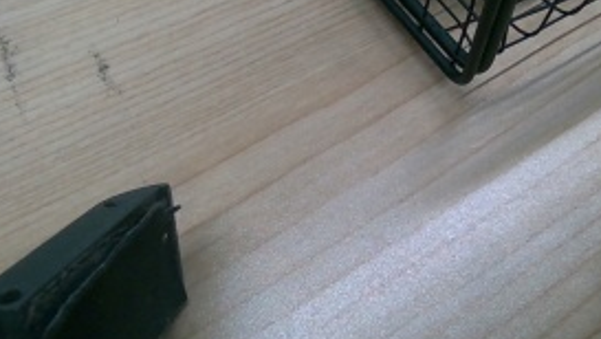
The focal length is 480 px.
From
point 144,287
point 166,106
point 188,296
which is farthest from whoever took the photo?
point 166,106

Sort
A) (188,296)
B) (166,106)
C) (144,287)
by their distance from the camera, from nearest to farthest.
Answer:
(144,287)
(188,296)
(166,106)

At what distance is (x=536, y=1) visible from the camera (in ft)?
0.407

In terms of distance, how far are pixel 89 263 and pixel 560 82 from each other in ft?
0.356

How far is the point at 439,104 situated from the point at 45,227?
93 mm

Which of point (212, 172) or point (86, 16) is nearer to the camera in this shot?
point (212, 172)

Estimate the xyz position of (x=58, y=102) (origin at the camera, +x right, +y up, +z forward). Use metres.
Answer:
(-0.059, 0.017, 0.127)

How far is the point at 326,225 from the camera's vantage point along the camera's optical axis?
10.3cm

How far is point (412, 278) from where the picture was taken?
0.095 m

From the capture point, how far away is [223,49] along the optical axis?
0.423 ft

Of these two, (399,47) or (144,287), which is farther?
(399,47)

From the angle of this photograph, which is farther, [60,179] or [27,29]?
[27,29]

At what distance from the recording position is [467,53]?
9.8 centimetres

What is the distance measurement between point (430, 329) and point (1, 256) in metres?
0.091

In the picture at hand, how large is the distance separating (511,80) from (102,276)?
3.90 inches

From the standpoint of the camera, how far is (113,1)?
14.2cm

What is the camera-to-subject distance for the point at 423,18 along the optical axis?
4.55 inches

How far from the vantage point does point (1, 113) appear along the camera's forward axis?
0.127 meters

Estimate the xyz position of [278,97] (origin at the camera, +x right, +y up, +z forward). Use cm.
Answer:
(-0.5, 1.8, 12.0)

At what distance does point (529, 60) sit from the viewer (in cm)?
11.6

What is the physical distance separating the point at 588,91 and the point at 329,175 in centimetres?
6.8

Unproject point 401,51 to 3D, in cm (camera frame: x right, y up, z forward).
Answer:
(2.6, 3.1, 12.2)
